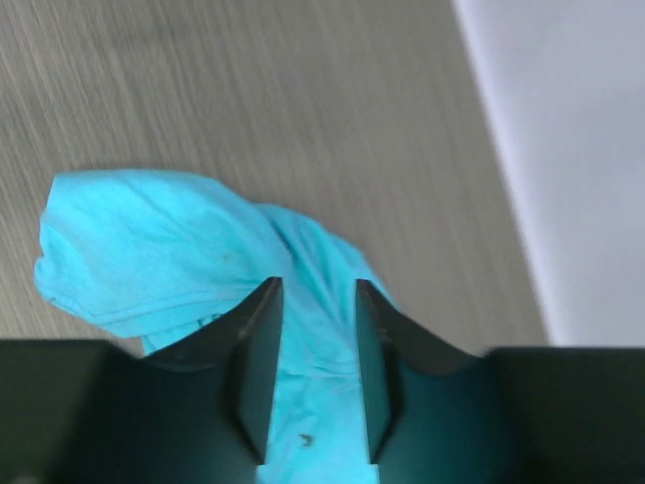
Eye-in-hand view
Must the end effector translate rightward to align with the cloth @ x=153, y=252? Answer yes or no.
No
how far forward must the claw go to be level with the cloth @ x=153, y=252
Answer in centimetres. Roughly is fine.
8 centimetres
